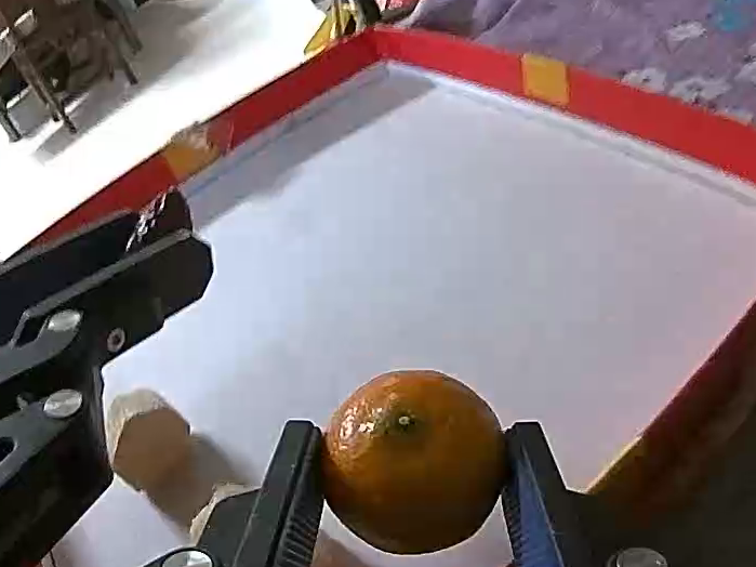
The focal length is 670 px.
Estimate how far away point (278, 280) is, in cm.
24.7
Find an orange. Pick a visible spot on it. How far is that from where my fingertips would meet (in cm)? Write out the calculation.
Where the fingertips would meet: pixel (413, 454), depth ≈ 12.9 cm
Orange: pixel (411, 445), depth ≈ 10.6 cm
Forward = object depth − fingertip depth = 10.6 − 12.9 = -2.3 cm
Right of the fingertips ≈ 0.0 cm
Down from the fingertips ≈ -0.8 cm
Distance = √(forward² + right² + down²) = √((-2.3)² + 0.0² + (-0.8)²) = 2.4 cm
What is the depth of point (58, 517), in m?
0.090
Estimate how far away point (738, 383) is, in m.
0.154
